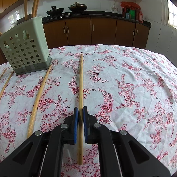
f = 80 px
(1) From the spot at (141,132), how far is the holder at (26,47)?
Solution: 296mm.
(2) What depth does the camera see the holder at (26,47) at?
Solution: 146mm.
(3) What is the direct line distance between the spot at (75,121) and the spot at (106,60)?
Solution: 206mm.
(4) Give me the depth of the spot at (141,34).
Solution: 1115mm.
